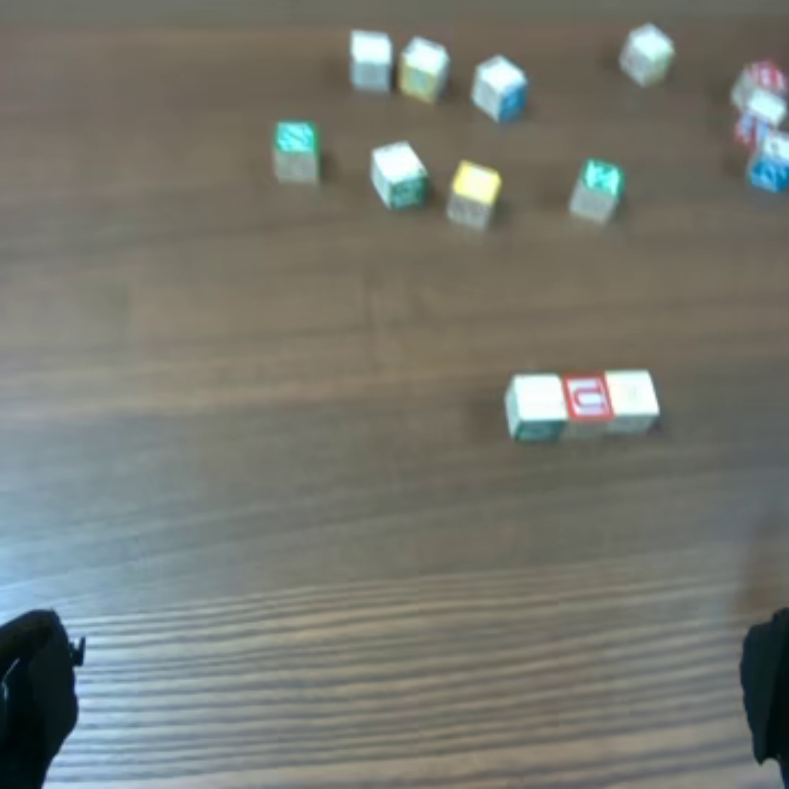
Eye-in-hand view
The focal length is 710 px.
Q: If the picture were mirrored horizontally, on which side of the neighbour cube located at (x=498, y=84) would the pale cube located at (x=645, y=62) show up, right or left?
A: left
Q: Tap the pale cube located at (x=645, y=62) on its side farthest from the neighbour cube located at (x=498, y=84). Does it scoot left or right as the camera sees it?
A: left
